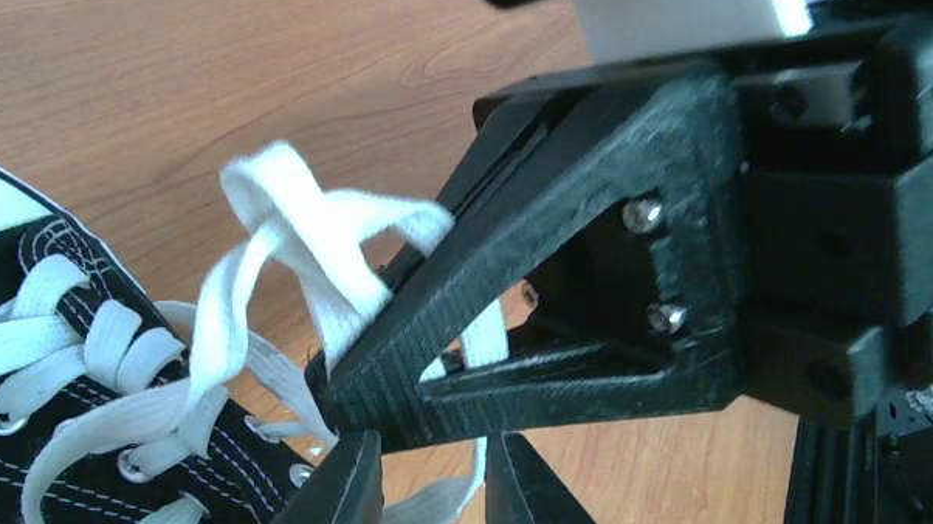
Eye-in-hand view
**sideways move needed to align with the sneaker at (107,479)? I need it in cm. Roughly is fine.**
8 to the left

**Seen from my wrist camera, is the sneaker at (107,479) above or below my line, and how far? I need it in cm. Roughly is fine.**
4 down

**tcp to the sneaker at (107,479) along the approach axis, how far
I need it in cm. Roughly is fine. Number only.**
4

